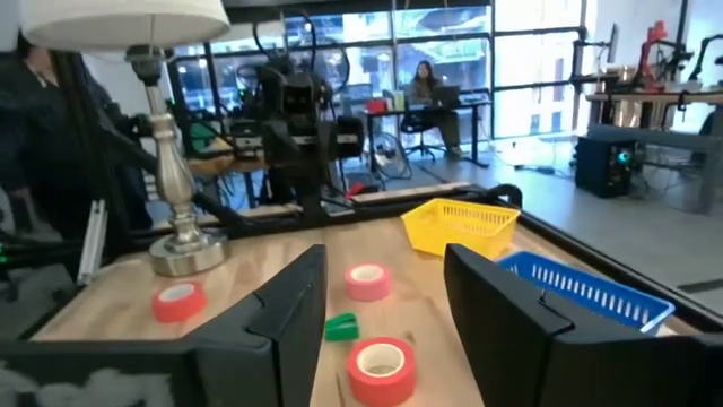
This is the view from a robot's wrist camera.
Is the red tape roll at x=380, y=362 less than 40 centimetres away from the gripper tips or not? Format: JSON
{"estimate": true}
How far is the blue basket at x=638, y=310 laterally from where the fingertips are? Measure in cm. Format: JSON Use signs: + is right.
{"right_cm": 24.6}
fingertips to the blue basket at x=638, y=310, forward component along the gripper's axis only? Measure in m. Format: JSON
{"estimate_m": 0.182}
